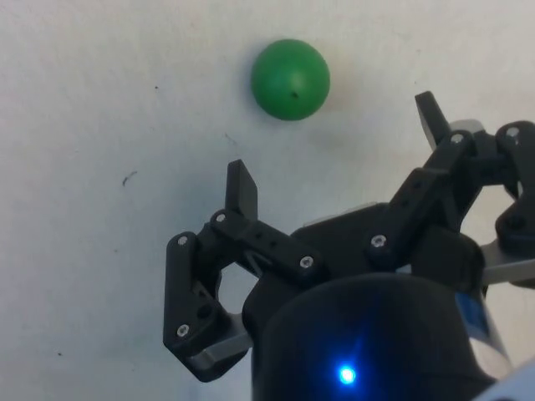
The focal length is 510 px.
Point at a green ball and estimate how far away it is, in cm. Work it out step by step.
Pixel: (290, 79)
Opposite edges: (290, 39), (290, 119)
Apparent size = 119 - 39 = 80 px
Real size ≈ 4.2 cm
Depth = focal length × real size / apparent size = 510 × 4.2 / 80 = 26.8 cm
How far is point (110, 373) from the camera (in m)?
0.48
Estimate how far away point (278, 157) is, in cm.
33.8
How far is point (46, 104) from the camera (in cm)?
31.8
